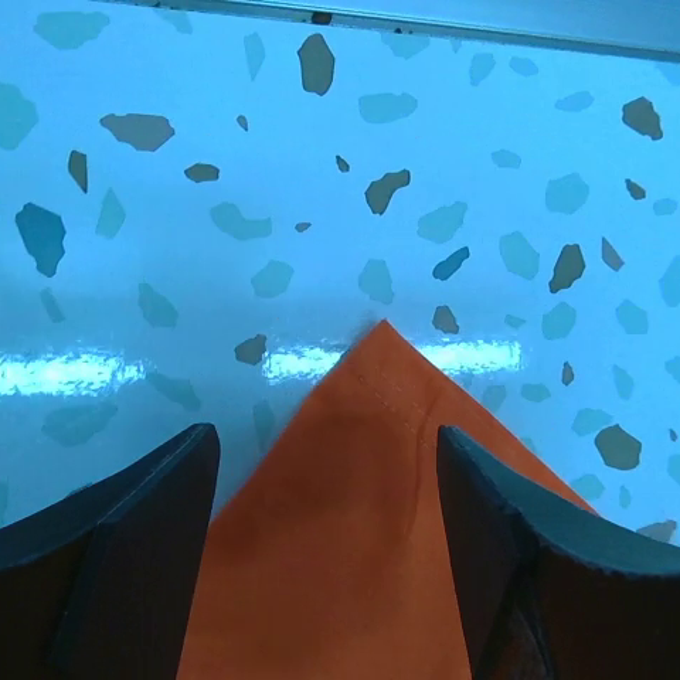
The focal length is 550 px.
Query: distance from fingertips to the orange cloth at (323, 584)?
Result: 6.1 cm
